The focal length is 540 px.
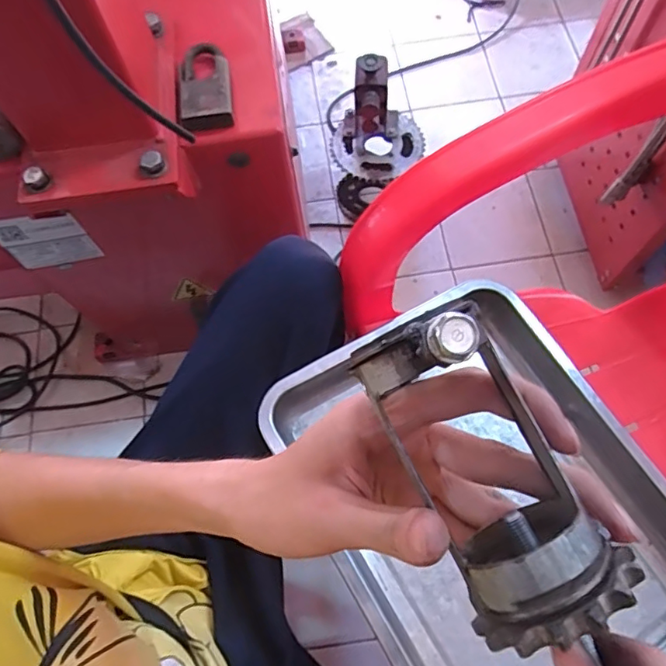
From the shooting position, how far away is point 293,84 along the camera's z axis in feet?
4.152

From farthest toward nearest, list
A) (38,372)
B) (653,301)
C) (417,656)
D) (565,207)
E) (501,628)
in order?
(565,207), (38,372), (653,301), (417,656), (501,628)

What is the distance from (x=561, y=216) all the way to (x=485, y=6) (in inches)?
24.58

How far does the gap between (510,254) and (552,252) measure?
0.080m

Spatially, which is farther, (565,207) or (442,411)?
(565,207)

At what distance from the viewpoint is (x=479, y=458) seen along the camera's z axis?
0.680 ft

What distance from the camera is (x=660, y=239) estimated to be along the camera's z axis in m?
0.811

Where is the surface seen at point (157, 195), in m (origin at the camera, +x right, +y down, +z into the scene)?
(-0.169, -0.132, 0.523)

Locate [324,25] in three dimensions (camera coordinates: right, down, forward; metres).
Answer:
(-0.021, -0.786, 1.392)

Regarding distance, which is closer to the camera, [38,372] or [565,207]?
[38,372]

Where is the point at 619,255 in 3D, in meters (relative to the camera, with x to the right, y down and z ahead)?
(0.479, -0.129, 0.912)

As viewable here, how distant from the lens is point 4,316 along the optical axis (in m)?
1.067

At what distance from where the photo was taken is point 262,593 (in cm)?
51.0

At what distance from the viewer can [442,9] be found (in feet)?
4.470

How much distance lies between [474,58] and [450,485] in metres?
1.319

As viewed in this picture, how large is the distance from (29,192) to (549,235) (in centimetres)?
94.3

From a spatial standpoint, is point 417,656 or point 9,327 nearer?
point 417,656

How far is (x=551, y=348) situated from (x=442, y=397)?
38.3 centimetres

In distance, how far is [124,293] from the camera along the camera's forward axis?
0.803m

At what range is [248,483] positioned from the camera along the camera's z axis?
23.5cm

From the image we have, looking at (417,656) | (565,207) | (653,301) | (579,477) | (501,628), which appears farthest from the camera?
(565,207)

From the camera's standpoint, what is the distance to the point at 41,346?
3.422 feet

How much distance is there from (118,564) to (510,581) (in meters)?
0.410
